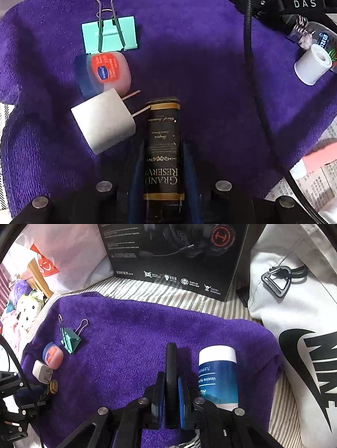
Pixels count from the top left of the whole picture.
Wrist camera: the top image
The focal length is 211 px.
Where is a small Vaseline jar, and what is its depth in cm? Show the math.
Position in the image: (106, 70)
Edge pixels: (75, 77), (130, 72)
Span in pixels = sqrt((130 - 75)**2 + (77 - 72)**2) = 55 px
Physical span ~ 3.6 cm
Depth = focal length * physical span / span in pixels = 211 * 3.6 / 55 = 13.8 cm
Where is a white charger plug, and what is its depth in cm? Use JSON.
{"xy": [104, 121], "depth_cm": 10.7}
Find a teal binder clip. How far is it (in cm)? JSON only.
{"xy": [110, 31], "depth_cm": 15.2}
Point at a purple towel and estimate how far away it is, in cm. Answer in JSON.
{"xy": [200, 46], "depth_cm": 17.6}
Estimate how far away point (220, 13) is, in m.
0.20
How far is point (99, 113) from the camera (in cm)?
10.8
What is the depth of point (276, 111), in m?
0.15
